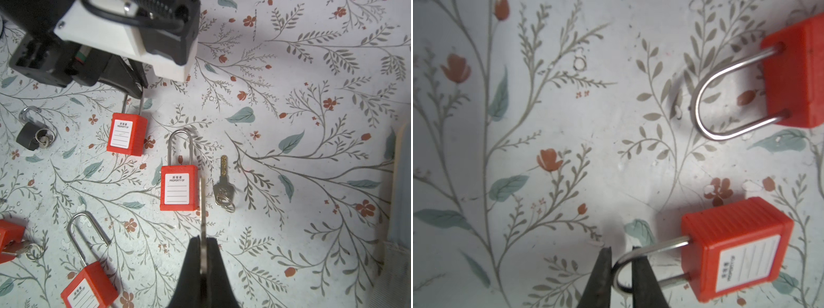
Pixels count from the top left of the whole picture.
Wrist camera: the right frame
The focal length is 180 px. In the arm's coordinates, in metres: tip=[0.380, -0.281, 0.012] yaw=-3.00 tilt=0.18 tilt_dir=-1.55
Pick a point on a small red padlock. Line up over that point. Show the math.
Small red padlock: pixel (738, 248)
Going straight down, the gripper lands at: (619, 241)
Error right in the image ≈ 0.051 m
Error up in the image ≈ 0.016 m, ignoring height (the point only appears below the landing spot because of the viewpoint)
Image right, in the arm's axes = (cos(yaw), sin(yaw)) = (cos(-3.00), sin(-3.00)) = (-0.990, -0.141)
Image up, in the arm's axes = (-sin(yaw), cos(yaw)) = (0.141, -0.990)
Move = error right · image right + error up · image up = 0.051 · (-0.990, -0.141) + 0.016 · (0.141, -0.990) = (-0.048, -0.023) m
Target = tip + move = (0.380, -0.281) + (-0.048, -0.023) = (0.332, -0.304) m
Length of the move = √((-0.048)² + (-0.023)²) = 0.053 m
Already lined up (within 0.02 m)? 0.053 ≥ 0.02, so no
